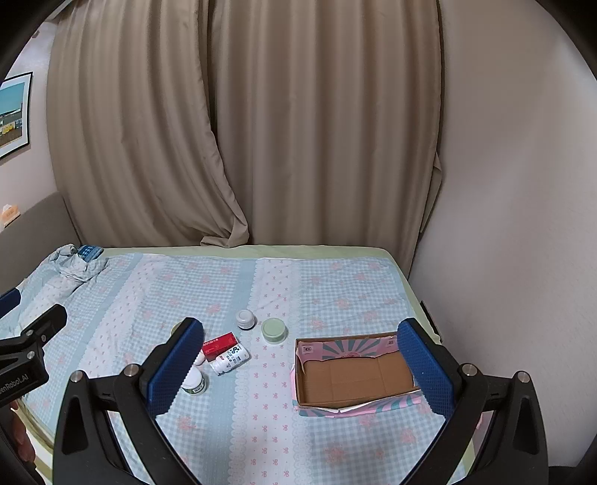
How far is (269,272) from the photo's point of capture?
0.878 m

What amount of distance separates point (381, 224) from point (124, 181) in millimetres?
1296

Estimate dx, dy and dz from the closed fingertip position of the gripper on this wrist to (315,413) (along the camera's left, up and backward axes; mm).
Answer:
(-37, -318, -294)

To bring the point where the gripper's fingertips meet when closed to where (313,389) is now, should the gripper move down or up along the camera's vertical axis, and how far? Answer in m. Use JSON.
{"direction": "down", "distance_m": 0.299}

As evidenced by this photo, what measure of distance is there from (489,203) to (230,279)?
963 millimetres

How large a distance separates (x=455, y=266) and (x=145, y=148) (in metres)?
1.419

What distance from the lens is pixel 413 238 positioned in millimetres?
980

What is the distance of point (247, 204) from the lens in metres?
1.003

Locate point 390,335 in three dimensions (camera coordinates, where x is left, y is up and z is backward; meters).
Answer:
(-0.235, -0.206, -0.527)

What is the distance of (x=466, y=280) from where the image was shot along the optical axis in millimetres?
663

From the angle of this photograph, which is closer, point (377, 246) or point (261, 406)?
point (261, 406)

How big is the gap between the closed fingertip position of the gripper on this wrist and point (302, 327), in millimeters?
571

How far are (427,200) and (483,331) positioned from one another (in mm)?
596

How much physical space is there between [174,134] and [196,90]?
0.220m

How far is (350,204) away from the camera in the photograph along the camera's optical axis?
101.2 centimetres

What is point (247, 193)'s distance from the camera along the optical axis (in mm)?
979

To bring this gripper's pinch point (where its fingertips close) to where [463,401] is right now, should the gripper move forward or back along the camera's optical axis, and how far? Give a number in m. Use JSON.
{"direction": "back", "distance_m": 0.082}

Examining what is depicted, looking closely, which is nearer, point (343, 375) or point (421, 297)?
point (343, 375)

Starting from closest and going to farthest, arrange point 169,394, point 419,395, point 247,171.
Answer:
point 169,394
point 419,395
point 247,171

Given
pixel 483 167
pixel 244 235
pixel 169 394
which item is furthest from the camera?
pixel 244 235

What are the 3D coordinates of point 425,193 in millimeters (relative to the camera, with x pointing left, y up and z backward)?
(-548, 267, -846)

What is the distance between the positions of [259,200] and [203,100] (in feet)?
1.629

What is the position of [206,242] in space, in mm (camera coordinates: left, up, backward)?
(462, 65, -1081)

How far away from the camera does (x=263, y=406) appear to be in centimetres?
46.5

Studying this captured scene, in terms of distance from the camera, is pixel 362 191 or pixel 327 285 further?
pixel 362 191

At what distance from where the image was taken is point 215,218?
0.975 meters

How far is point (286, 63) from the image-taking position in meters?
0.651
